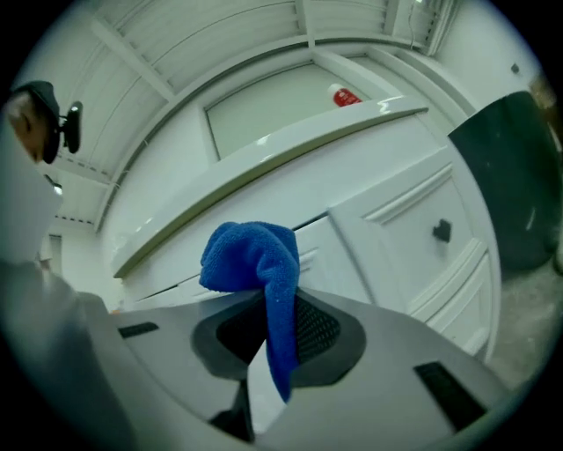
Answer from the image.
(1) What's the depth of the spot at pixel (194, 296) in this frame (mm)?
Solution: 193 mm or so.
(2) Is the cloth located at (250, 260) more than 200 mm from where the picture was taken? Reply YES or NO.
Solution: NO
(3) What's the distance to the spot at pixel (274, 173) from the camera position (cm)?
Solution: Approximately 19.1 cm.
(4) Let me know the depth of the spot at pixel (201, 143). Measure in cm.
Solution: 94.3 cm.
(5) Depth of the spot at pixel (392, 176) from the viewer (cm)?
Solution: The depth is 14.7 cm.
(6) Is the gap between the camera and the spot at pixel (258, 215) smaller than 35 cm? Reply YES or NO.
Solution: YES
